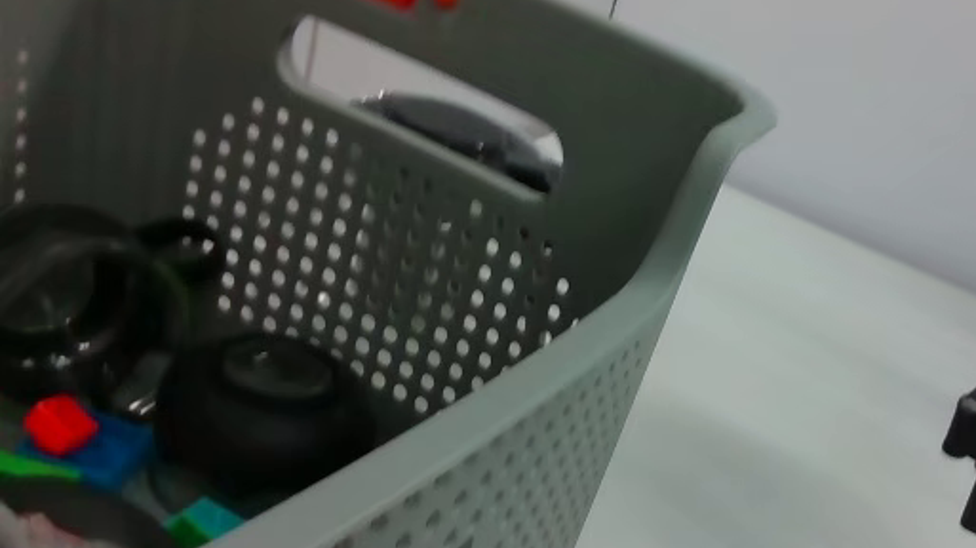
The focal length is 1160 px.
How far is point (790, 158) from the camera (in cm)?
88.8
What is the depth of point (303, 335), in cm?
44.7
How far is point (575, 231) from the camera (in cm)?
38.2
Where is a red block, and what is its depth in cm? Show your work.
Location: (61, 427)
Edge pixels: (38, 447), (80, 405)
Apparent size = √((80 − 38)² + (447 − 405)²) = 59 px
Real size ≈ 1.9 cm
Distance = focal length × real size ÷ apparent size = 1160 × 1.9 ÷ 59 = 37.4 cm
